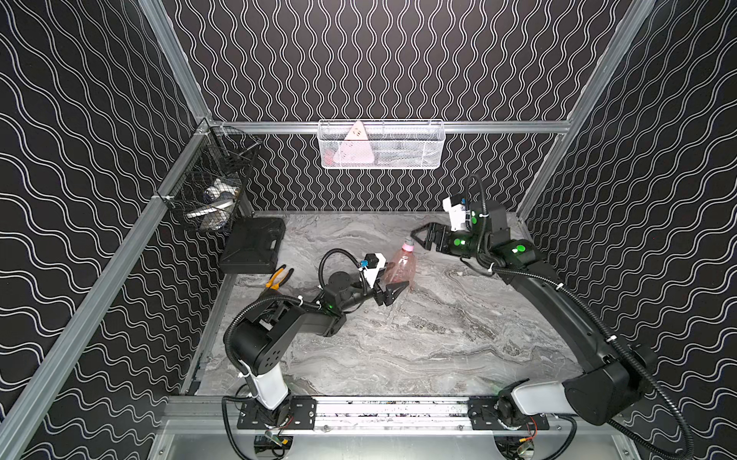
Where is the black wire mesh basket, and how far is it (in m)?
(205, 195), 0.860 m
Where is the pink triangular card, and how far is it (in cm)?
(356, 148), 89.9 cm
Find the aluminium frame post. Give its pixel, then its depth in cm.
(157, 16), 70.9 cm
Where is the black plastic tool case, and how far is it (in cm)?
(251, 244), 105.8 cm
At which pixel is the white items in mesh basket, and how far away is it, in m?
(215, 213), 0.752 m
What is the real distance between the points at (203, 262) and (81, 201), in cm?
44.1
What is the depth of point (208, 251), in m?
0.977
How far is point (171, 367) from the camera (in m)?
0.794
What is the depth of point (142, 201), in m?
0.690
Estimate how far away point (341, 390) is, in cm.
80.1
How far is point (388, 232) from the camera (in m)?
1.170
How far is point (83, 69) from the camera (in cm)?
53.7
